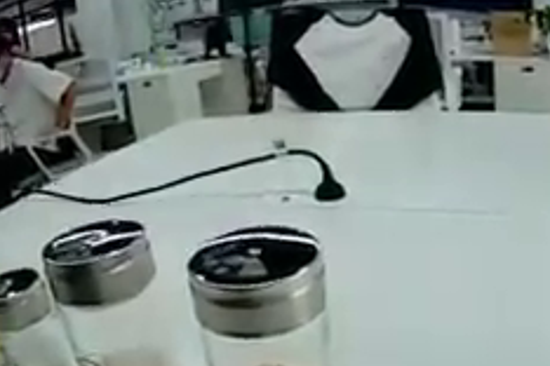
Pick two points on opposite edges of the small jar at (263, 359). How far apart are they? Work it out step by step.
True span ≈ 4.7 cm
Opposite edges: (209, 363), (326, 355)
Apparent span = √((326 − 209)² + (363 − 355)²) = 117 px
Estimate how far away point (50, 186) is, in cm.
80.7
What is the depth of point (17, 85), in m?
2.160
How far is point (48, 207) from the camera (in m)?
0.712
